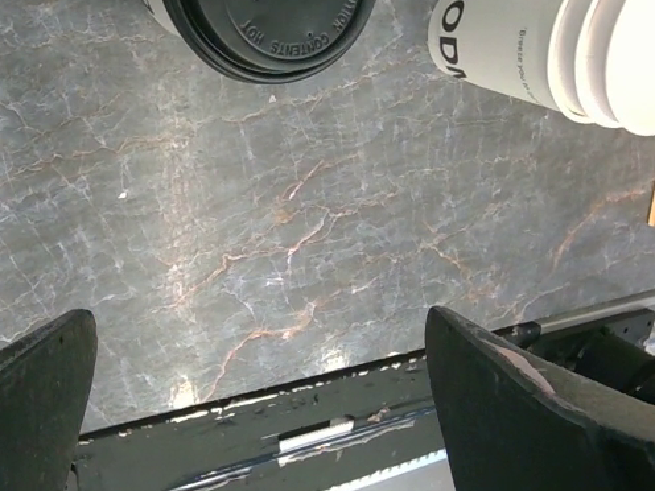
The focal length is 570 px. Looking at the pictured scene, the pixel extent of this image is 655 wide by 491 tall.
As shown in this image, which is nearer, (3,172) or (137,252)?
(3,172)

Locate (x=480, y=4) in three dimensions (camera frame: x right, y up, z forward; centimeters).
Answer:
(8.8, 14.1, 34.3)

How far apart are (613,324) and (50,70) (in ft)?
1.923

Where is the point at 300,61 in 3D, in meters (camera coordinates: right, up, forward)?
(-0.011, 0.071, 0.221)

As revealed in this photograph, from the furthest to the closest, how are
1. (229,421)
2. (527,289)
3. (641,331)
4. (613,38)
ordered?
(641,331) → (527,289) → (229,421) → (613,38)

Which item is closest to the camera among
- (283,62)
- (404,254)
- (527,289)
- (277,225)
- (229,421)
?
(283,62)

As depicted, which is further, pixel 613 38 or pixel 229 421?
pixel 229 421

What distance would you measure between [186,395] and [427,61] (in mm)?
283

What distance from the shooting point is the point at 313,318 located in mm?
426

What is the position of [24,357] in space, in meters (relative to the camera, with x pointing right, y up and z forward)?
(-0.056, -0.021, 0.099)

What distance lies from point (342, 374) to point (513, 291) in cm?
18.1

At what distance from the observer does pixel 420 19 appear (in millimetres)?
381

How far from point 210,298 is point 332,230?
9.8 cm

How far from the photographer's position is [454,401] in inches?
5.00

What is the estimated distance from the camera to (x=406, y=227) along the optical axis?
440 millimetres

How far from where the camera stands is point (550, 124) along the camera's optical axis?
479mm

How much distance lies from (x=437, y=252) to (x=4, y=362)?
39.9 cm

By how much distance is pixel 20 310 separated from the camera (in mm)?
311

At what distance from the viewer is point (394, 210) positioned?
0.428 m

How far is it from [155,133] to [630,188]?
45.6 cm

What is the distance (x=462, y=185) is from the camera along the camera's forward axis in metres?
0.455

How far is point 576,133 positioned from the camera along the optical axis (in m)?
0.499
